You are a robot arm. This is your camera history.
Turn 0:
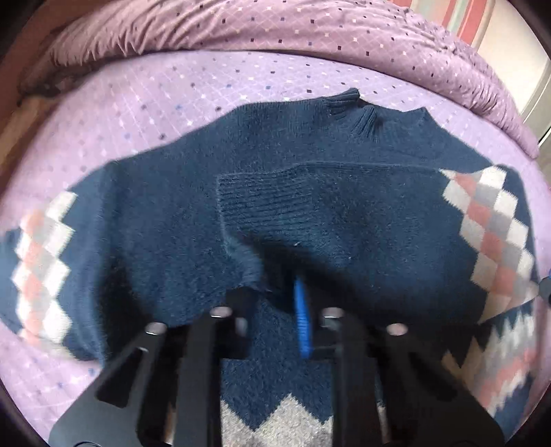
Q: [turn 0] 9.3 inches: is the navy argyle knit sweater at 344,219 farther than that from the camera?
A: Nope
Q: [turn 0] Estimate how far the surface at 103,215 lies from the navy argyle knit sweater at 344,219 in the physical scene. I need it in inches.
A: 7.4 inches
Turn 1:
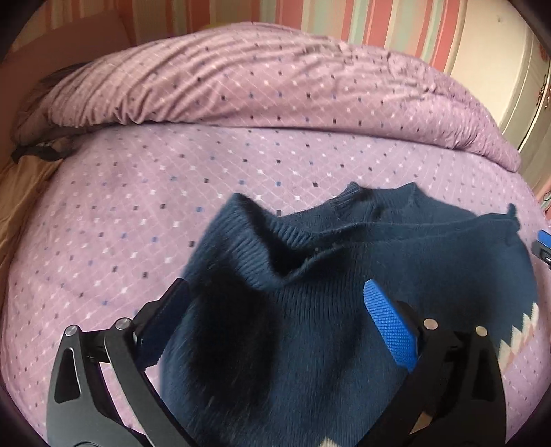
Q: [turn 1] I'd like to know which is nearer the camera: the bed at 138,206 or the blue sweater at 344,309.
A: The blue sweater
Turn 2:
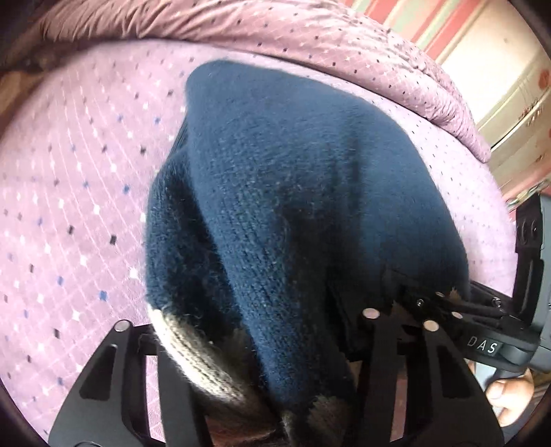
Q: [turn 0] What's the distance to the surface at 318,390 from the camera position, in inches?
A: 3.8 inches
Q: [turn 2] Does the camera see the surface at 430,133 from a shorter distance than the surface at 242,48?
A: Nope
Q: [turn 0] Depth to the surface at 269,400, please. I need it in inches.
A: 3.7 inches
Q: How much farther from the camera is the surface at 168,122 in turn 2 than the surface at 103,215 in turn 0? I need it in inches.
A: 2.7 inches
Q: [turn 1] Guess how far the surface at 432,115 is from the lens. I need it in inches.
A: 14.2 inches
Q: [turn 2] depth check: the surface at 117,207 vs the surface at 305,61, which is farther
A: The surface at 305,61
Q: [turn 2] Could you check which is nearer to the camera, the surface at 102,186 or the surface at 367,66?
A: The surface at 102,186
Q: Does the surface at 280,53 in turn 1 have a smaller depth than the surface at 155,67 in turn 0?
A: Nope
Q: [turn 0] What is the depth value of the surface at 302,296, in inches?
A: 3.8 inches
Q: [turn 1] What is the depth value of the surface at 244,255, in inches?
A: 6.5 inches
